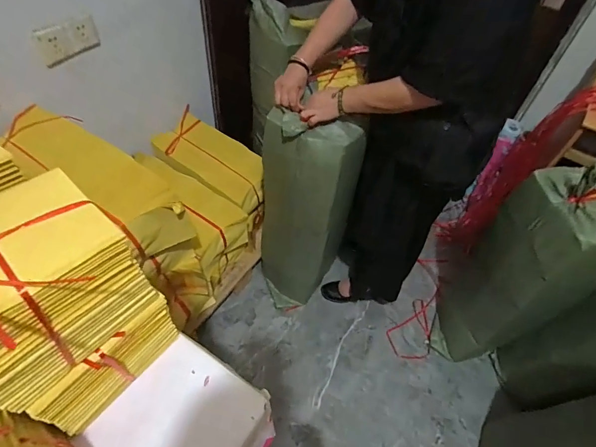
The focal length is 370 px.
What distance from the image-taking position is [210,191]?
52.91 inches

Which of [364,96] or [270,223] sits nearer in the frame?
[364,96]

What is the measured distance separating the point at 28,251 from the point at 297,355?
1.260 m

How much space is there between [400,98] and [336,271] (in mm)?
949

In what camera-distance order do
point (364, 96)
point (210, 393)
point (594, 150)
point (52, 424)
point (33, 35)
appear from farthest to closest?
1. point (594, 150)
2. point (33, 35)
3. point (364, 96)
4. point (210, 393)
5. point (52, 424)

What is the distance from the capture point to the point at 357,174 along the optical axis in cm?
115.5

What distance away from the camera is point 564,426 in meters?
0.925

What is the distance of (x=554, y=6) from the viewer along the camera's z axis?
4.914ft

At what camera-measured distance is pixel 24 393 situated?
34.3 centimetres

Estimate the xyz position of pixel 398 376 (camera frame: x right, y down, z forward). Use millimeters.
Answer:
(389, 596, 1433)

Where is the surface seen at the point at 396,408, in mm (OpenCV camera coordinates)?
(366, 685, 1367)

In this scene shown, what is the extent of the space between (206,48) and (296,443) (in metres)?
1.545

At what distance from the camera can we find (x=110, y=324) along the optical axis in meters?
0.385

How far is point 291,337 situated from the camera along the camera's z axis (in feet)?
4.868

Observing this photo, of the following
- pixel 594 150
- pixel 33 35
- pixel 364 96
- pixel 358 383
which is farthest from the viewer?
pixel 358 383

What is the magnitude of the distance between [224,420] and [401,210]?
0.775 metres

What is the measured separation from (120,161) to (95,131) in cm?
48.8

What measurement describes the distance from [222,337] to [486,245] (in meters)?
1.039

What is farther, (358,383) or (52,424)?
(358,383)

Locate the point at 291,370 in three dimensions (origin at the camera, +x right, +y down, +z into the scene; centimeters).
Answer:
(-2.7, 56.2, 140.6)

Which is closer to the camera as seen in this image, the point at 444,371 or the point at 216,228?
the point at 216,228

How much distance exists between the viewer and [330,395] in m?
1.357

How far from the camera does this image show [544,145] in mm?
1441
